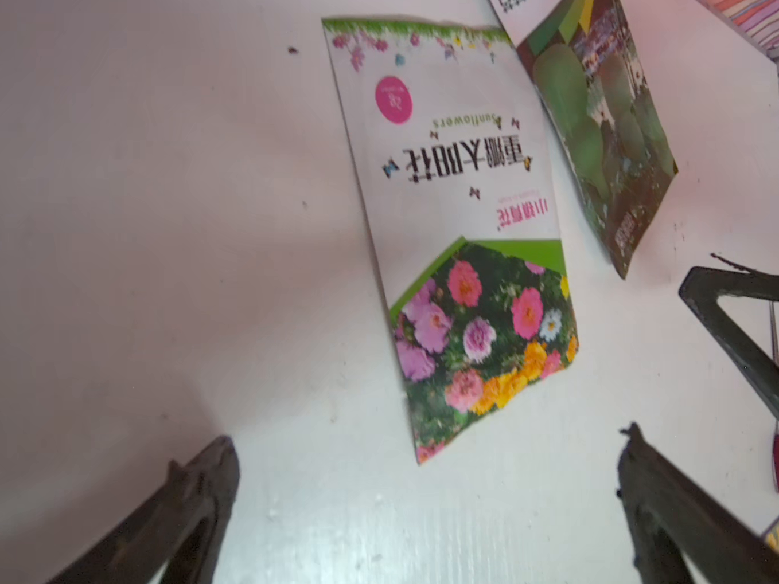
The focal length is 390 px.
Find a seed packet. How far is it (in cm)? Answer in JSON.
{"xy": [446, 123], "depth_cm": 15.5}
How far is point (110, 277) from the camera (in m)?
0.09
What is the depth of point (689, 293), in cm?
18.3
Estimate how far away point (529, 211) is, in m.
0.18
